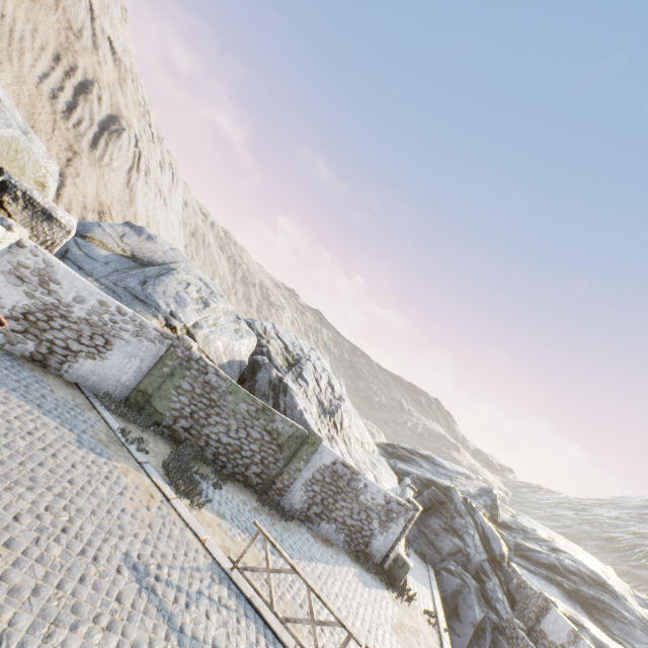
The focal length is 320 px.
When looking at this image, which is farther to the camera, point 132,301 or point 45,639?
point 132,301

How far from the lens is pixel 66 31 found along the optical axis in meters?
32.1

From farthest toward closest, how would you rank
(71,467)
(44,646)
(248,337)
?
(248,337)
(71,467)
(44,646)

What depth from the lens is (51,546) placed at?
5629 millimetres

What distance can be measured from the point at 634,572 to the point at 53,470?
118 metres

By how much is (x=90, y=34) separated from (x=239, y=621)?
53.8 metres

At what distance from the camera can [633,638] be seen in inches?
878

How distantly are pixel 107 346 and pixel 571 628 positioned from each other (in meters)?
25.0

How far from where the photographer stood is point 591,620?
22.7m

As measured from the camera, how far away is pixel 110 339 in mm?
11016

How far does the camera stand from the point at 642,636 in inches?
892

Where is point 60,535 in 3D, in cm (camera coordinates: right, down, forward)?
(-481, 385, 591)

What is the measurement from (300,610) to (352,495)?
219 inches

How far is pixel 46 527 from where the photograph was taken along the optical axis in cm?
586

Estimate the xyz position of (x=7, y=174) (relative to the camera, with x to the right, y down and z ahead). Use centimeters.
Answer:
(-959, -453, 982)

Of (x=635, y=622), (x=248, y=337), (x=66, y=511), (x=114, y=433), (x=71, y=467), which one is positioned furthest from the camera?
(x=635, y=622)

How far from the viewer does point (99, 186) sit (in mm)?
29625

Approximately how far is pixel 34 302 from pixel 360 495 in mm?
13730

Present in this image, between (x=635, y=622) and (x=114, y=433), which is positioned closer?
(x=114, y=433)

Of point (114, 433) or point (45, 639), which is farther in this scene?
point (114, 433)

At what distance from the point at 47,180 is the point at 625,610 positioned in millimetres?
45281

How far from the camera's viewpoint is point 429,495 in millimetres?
23266

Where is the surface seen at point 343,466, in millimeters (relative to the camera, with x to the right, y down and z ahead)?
(830, 5979, 13617)
